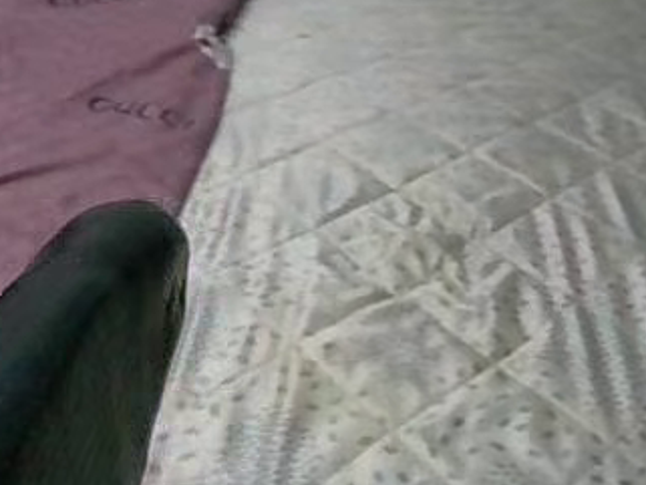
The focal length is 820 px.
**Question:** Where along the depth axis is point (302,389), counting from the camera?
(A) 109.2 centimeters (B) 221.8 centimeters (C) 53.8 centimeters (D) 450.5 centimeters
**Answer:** (C) 53.8 centimeters

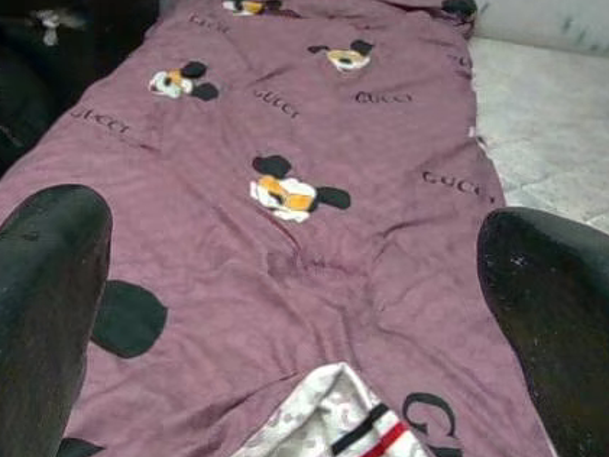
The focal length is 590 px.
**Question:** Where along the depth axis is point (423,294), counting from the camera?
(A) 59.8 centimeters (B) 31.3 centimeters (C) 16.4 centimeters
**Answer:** (A) 59.8 centimeters

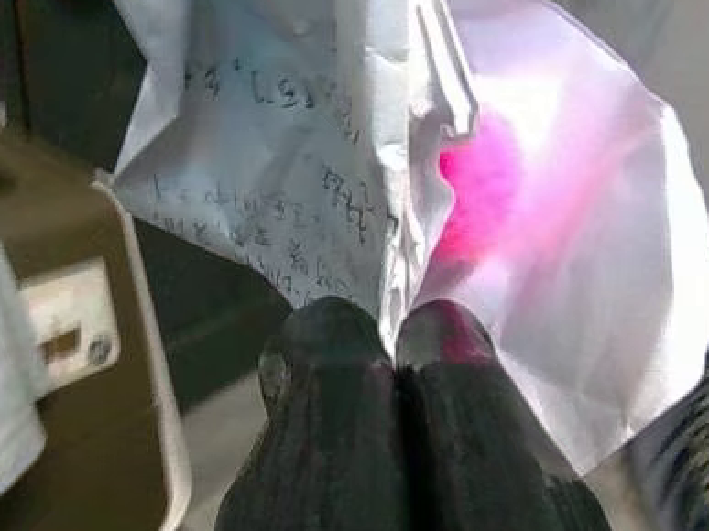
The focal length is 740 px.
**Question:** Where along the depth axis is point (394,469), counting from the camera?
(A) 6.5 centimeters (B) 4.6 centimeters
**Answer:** (A) 6.5 centimeters

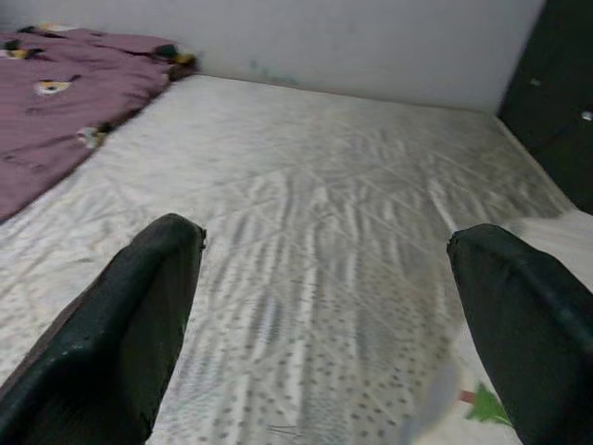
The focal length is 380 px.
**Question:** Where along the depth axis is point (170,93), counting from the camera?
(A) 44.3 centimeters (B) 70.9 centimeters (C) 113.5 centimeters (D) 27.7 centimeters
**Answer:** (C) 113.5 centimeters

